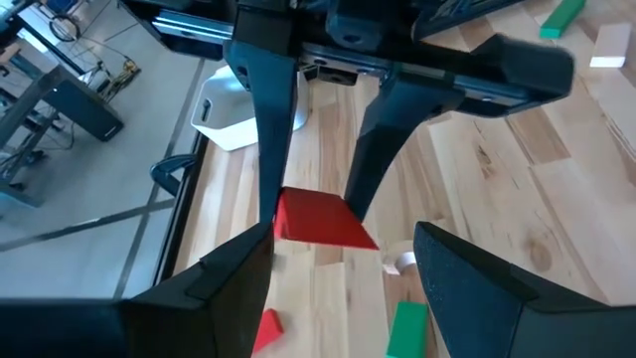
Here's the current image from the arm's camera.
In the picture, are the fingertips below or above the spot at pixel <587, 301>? Above
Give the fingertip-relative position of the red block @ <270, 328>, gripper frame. Left: 6.7 centimetres, down: 22.5 centimetres and forward: 18.9 centimetres
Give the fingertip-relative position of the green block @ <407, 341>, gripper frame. Right: 7.0 centimetres, down: 18.5 centimetres and forward: 13.2 centimetres
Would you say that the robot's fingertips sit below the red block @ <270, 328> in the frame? No
